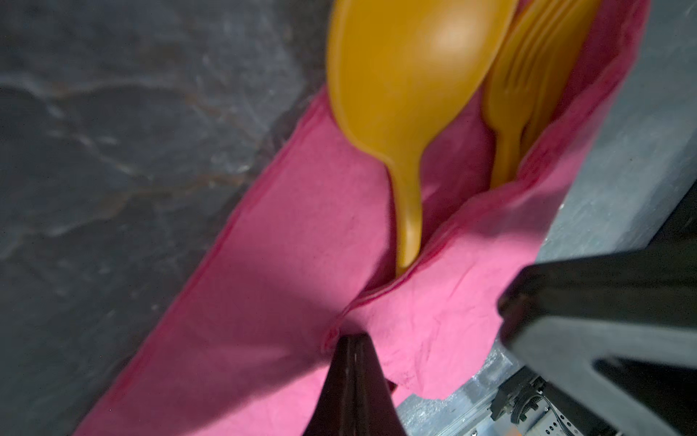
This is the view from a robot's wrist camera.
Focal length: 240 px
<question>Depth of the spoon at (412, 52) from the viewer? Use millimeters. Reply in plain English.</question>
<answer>Maybe 50 millimetres.</answer>
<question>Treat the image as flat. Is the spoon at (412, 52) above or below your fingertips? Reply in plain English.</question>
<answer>The spoon at (412, 52) appears above the fingertips in the image.</answer>
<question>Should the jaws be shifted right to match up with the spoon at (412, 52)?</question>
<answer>Yes</answer>
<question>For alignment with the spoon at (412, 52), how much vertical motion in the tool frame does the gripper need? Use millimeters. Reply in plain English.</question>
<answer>Approximately 92 millimetres up.</answer>
